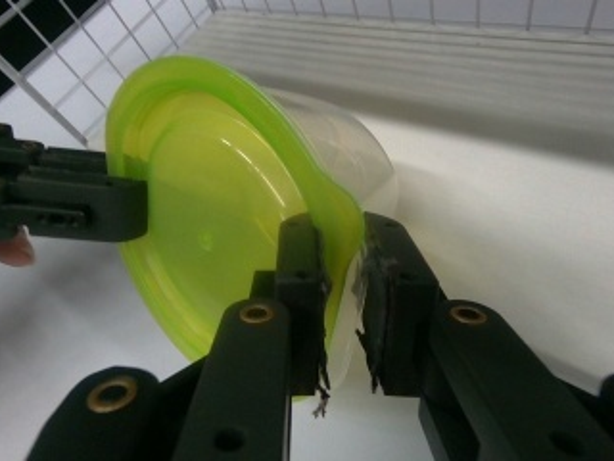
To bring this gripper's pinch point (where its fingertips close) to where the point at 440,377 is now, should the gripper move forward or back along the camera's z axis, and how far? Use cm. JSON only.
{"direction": "back", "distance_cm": 4.2}

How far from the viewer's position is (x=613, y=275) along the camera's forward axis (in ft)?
0.457

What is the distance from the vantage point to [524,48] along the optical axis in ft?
0.675

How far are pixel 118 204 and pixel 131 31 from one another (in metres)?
0.223

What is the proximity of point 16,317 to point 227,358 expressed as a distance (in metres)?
0.238

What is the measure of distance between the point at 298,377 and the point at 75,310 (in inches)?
7.62

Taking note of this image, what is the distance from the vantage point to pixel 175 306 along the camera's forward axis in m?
0.164

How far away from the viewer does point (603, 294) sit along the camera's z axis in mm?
137

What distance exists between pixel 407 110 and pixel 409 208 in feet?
0.193

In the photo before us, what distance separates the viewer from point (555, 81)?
0.622ft

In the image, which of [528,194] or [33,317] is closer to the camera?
[528,194]

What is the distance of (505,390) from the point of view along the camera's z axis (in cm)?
5.4

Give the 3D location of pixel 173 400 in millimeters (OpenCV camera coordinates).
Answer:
(-20, 25, 60)

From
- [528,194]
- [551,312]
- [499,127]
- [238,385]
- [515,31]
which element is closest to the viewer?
[238,385]

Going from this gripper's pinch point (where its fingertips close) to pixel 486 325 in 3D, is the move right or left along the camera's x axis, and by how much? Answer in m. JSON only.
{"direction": "right", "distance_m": 0.023}

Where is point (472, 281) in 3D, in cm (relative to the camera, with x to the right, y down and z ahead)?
(6.0, 1.9, 15.3)

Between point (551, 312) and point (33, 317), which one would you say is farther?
point (33, 317)

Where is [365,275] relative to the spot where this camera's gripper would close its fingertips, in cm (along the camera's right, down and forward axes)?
(0.6, 0.3, -2.3)

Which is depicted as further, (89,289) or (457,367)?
(89,289)

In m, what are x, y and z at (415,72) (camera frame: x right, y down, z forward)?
(0.057, -0.084, 0.222)

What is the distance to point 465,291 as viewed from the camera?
15.3 centimetres

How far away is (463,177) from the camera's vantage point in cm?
17.7

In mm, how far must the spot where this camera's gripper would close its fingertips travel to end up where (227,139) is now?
44

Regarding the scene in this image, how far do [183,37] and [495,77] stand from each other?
0.246 metres

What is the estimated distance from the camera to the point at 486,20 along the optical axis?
0.741ft

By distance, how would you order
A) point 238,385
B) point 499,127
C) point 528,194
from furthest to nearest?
point 499,127 → point 528,194 → point 238,385

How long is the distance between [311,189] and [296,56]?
0.197m
